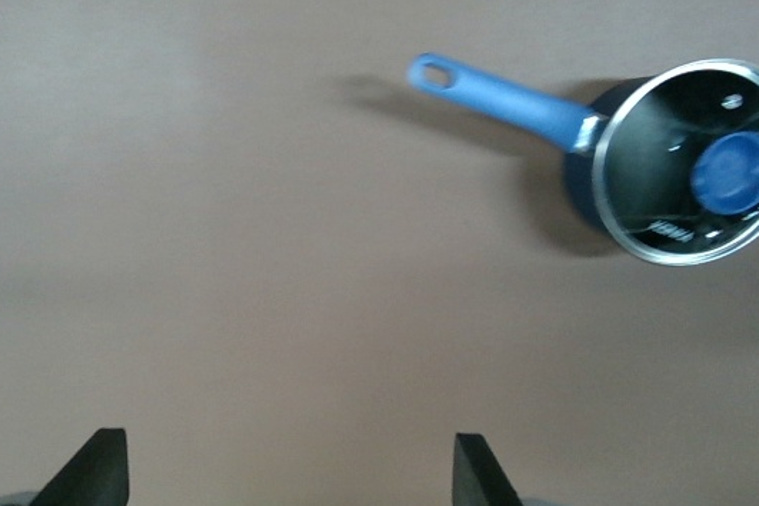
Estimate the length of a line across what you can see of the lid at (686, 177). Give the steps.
Real size ≈ 16.6 cm
Edge pixels: (686, 66), (686, 263)
Size in pixels = 263 - 66 = 197 px
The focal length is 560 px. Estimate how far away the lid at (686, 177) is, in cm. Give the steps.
Depth = focal length * real size / size in pixels = 560 * 16.6 / 197 = 47.2 cm
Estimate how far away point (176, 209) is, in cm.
56.1
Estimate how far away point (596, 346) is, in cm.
59.6
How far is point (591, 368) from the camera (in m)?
0.602
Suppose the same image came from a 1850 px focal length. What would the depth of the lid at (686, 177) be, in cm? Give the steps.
Depth = focal length * real size / size in pixels = 1850 * 16.6 / 197 = 155.9 cm
